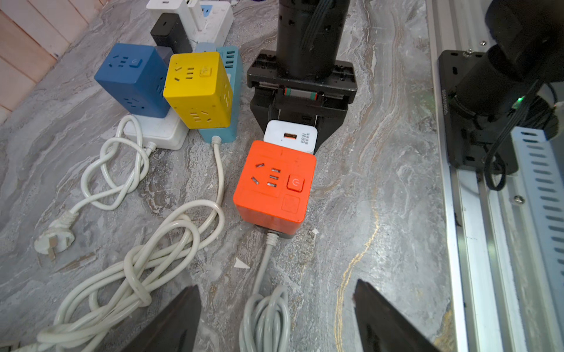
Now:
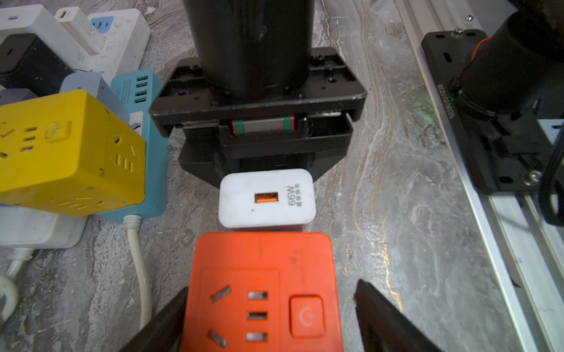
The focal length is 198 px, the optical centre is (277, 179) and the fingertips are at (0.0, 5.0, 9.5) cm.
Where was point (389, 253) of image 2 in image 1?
[377, 189]
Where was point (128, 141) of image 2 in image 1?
[227, 88]
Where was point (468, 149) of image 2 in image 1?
[449, 136]
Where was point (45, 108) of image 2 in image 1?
[198, 58]
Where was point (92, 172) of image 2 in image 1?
[218, 96]
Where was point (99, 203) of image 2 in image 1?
[208, 119]
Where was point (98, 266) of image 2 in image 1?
[192, 163]
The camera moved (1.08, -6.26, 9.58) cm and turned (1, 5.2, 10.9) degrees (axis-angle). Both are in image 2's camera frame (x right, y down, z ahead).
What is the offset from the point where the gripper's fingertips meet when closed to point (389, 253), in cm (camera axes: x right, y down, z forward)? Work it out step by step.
Match in image 1: (377, 189)
Lens distortion: small
Corrected for the turn = (377, 189) rotated by (-1, -5.2, -10.9) degrees = (356, 175)
Parallax in y = 175 - 253 = -78 px
Pixels from centre = 175 - 179 = -4 px
Depth = (focal length * move down - pixels from centre * move ahead) / parallax = (198 * (-6.26) - (-4) * 9.58) / (-78) = (-1239.48 - (-38.32)) / (-78) = -1201.16 / (-78) = 15.4 cm
Right of the camera ≈ 8.7 cm
Down from the camera ≈ 5.4 cm
From the fingertips = (right, down, depth) - fingertips = (8.7, 5.4, 15.4) - (0.0, 5.0, 9.5) = (8.7, 0.4, 5.9) cm
Between the fingers? no
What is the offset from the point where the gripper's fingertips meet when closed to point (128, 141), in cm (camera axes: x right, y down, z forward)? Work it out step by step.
Match in image 1: (227, 88)
Lens distortion: small
Corrected for the turn = (227, 88) rotated by (-1, -5.2, -10.9) degrees = (191, 102)
Parallax in x = 191 - 128 = 63 px
Pixels from centre = 191 - 277 = -86 px
Depth = (focal length * move right - pixels from centre * move ahead) / parallax = (198 * 1.08 - (-86) * 9.58) / 63 = (213.84 - (-823.88)) / 63 = 1037.72 / 63 = 16.5 cm
Right of the camera ≈ -12.4 cm
Down from the camera ≈ -3.0 cm
From the fingertips = (right, down, depth) - fingertips = (-12.4, -3.0, 16.5) - (0.0, 5.0, 9.5) = (-12.4, -8.0, 7.0) cm
Between the fingers? no
